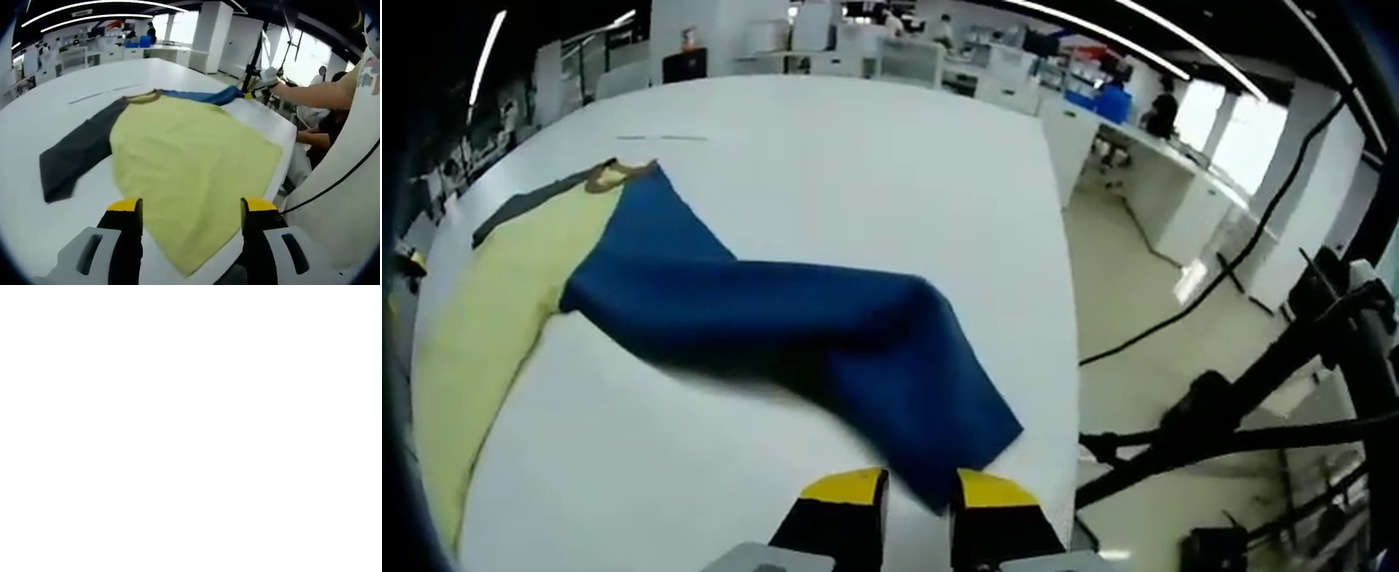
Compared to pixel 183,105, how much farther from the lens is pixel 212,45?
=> about 2.952m
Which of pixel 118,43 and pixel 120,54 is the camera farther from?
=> pixel 118,43
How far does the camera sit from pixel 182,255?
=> about 0.129m
